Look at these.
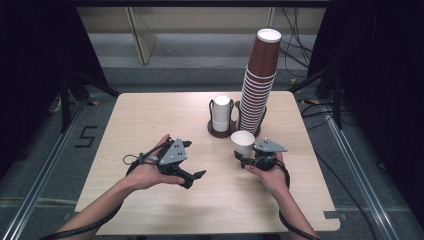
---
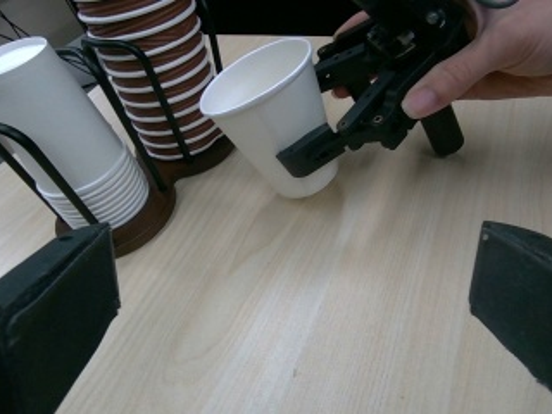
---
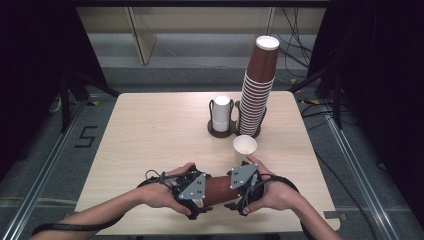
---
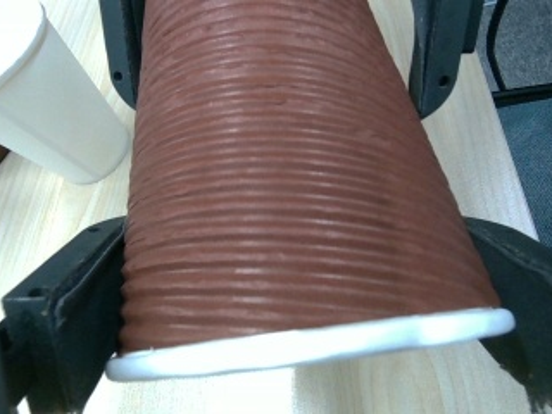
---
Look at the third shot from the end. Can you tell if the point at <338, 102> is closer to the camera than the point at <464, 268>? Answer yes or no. No
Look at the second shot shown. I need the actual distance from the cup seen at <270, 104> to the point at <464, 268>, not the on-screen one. About 16.1 cm
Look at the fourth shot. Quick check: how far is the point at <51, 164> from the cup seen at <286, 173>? About 21.1 cm
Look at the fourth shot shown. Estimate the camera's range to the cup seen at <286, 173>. About 6.2 cm
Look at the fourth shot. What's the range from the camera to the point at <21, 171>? About 26.8 cm
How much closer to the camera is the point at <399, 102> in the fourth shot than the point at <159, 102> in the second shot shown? 21.3 cm
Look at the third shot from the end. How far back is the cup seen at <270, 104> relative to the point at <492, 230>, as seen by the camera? About 14.3 cm
